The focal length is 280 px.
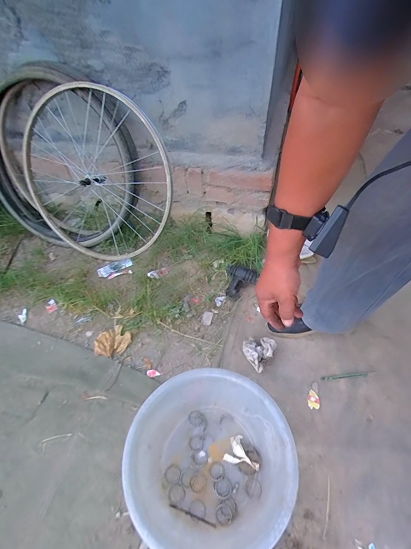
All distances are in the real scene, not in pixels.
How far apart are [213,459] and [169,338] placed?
1.140ft

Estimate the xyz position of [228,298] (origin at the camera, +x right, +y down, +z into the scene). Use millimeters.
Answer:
(77, 81, 957)

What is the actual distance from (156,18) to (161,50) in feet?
0.22

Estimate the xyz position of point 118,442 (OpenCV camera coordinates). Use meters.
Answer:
(-0.208, 0.400, 0.678)

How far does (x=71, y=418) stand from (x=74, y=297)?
0.38 metres

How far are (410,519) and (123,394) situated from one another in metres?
0.68

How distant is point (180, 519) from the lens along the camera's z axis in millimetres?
581

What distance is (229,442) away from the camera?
0.67 m

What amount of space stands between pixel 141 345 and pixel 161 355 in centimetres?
6.9

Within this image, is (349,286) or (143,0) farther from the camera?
(143,0)

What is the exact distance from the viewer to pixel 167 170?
910 mm

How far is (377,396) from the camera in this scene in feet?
2.46

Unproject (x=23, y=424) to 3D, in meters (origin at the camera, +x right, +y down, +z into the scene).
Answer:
(-0.455, 0.375, 0.711)

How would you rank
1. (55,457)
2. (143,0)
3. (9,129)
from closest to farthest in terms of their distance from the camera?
(55,457) → (143,0) → (9,129)

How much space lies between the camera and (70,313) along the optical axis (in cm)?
93.8

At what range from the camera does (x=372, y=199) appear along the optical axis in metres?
0.46

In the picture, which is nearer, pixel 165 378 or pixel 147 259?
pixel 165 378

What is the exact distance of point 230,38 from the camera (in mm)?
757

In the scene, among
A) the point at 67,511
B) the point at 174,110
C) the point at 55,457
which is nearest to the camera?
the point at 67,511

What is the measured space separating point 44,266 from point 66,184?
347 millimetres

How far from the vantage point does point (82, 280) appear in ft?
3.45

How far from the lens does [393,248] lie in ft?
1.65
